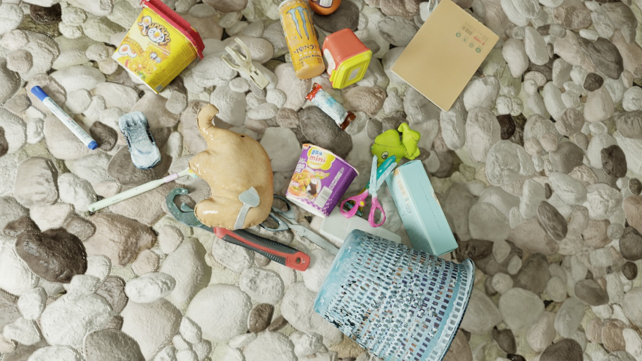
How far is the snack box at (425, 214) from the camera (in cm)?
83.8
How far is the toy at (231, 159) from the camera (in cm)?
78.9
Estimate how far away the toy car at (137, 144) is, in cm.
79.4
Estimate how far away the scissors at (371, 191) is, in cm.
81.7
